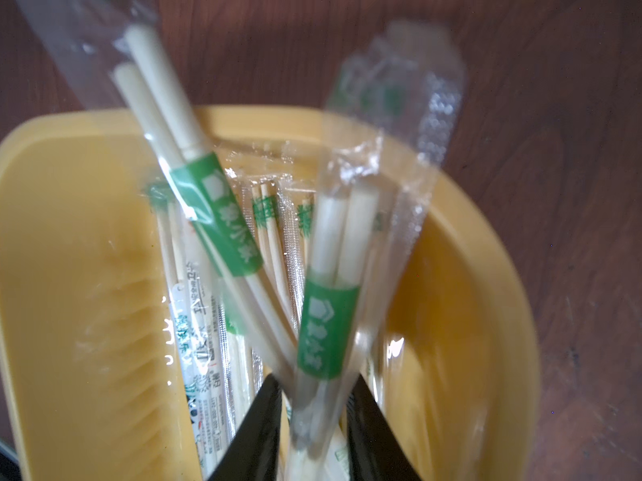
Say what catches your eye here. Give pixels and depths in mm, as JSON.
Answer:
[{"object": "storage box", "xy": [49, 249], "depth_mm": 101}]

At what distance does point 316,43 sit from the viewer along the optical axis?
101 mm

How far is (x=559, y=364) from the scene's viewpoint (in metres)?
0.10

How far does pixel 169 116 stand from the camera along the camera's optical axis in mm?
67

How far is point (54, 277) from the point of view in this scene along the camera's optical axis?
4.16 inches

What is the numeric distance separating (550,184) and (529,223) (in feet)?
0.04

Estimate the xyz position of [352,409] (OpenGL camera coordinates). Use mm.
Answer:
(9, -48, -82)

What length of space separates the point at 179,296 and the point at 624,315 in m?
0.17

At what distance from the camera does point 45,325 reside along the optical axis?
0.11m

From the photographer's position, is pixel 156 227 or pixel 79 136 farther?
pixel 156 227

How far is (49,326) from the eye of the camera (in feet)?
0.35

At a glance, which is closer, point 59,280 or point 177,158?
point 177,158

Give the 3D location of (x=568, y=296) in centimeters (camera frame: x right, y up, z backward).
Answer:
(8.6, -1.8, -9.5)

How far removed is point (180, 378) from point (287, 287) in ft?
0.30

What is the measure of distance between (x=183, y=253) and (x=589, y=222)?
153 millimetres

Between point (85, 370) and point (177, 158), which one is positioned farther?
point (85, 370)

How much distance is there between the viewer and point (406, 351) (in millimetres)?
110

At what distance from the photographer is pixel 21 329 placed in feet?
0.33
